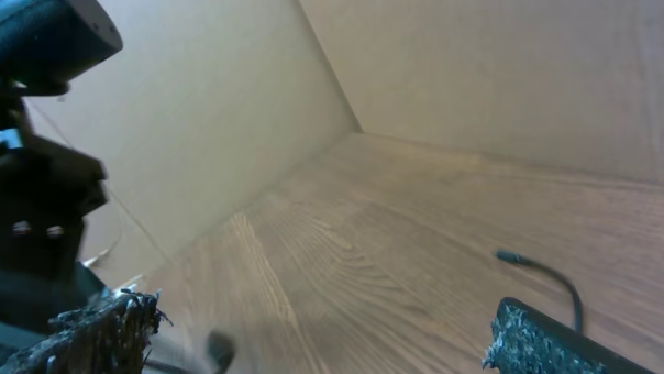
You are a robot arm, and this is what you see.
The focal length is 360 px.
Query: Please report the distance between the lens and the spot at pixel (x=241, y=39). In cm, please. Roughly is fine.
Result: 86 cm
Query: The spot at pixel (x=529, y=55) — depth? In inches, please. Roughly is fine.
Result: 16 in
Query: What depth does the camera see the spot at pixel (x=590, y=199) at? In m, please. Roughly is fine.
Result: 0.39 m
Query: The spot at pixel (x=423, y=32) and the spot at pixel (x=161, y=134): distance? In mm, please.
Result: 630 mm
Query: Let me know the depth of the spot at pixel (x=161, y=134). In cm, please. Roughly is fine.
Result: 83 cm
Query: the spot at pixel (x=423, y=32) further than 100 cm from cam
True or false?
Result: false
